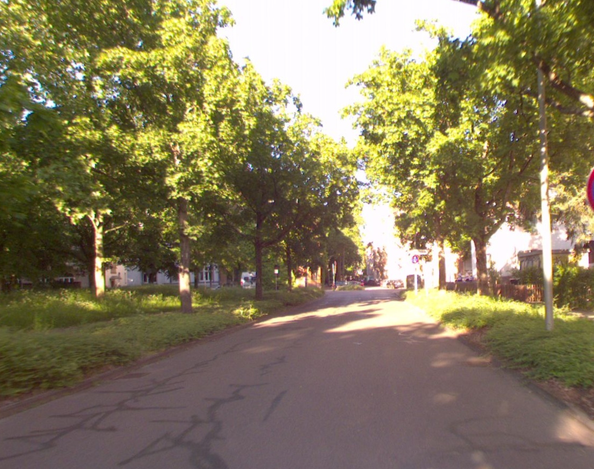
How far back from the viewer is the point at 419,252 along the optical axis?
35.1 metres

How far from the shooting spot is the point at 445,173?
17.9m

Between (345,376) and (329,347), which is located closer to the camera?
(345,376)

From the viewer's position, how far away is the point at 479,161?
51.9 ft

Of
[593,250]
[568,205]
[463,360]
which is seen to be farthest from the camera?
[593,250]

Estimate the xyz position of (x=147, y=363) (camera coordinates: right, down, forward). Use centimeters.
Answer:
(-307, 271, 1125)

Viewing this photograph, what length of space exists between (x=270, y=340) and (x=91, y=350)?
560 centimetres

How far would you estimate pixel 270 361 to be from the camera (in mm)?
10362

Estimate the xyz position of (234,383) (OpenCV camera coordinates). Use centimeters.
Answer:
(-91, 227, 799)

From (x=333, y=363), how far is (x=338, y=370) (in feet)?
2.45

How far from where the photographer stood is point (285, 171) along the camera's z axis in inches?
958

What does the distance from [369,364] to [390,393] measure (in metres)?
2.52

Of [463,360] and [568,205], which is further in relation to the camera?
[568,205]

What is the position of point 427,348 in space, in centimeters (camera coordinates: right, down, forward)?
(297, 253, 1126)

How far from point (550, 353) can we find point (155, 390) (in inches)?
235

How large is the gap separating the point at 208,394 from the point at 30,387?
2.81m

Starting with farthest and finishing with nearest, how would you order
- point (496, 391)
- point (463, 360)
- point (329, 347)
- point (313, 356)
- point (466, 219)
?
point (466, 219) → point (329, 347) → point (313, 356) → point (463, 360) → point (496, 391)

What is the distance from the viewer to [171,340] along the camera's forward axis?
1331 centimetres

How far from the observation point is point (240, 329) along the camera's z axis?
1873cm

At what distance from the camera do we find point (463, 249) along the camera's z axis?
59.8 metres

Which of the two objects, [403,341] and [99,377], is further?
[403,341]

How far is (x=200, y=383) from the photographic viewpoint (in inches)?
329

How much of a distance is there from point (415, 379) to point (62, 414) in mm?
4853
